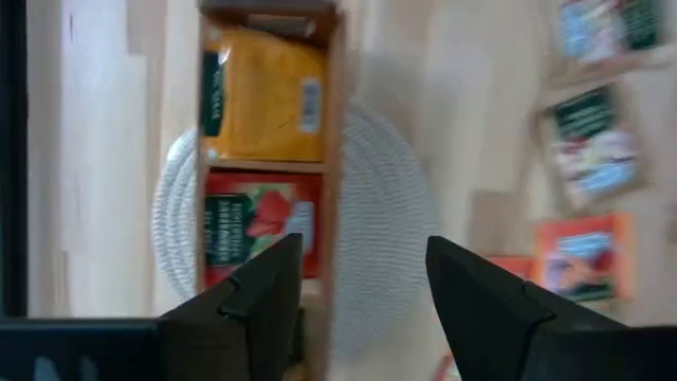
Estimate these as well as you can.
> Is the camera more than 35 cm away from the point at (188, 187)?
no
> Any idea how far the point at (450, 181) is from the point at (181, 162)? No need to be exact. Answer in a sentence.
Going straight from the point at (450, 181) to the point at (181, 162) covers 19 cm.
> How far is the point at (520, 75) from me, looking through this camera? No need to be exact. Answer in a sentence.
From the lens, the point at (520, 75) is about 23 cm away.
